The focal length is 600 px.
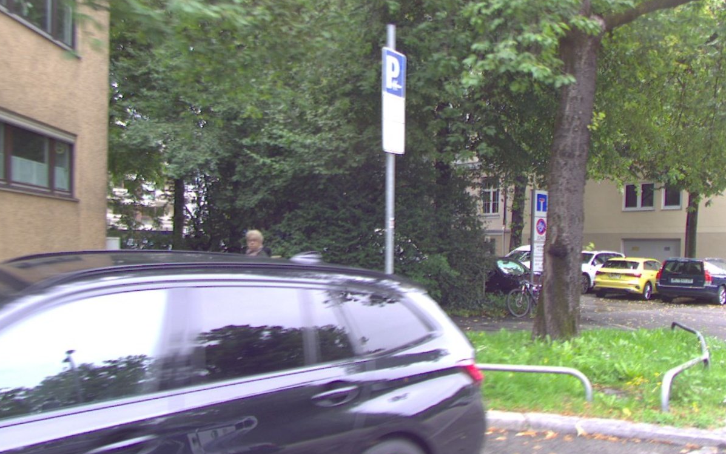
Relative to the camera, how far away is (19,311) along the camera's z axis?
2.04 meters

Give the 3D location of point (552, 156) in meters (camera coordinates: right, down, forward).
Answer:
(2.54, -0.91, 8.32)

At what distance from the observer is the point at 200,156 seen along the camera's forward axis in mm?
13404

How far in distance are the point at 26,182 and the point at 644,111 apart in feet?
41.6

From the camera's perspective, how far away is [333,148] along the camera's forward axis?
12120 mm

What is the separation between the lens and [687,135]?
528 inches

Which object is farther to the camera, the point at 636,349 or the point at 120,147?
the point at 120,147

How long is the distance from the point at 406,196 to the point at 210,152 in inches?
182

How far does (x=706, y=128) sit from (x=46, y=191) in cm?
1279

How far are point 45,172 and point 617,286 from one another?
18.1 m

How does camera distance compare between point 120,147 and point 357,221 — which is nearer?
point 357,221

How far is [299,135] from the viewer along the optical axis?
12641 millimetres

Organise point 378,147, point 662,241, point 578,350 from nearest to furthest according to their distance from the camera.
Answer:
point 578,350, point 378,147, point 662,241

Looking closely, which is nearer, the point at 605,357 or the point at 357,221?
the point at 605,357

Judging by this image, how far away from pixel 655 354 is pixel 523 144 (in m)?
9.84

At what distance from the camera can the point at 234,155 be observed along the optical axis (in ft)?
48.6

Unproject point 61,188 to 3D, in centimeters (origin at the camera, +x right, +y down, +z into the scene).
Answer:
(-584, -72, 1143)

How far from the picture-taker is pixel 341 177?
1311 centimetres

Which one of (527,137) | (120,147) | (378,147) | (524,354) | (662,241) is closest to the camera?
(524,354)

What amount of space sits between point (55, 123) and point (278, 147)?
459cm

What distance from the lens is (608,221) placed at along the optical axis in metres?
32.6

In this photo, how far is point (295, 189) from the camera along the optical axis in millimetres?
13720

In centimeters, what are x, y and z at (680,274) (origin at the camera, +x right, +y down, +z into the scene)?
(1009, 149, 1972)
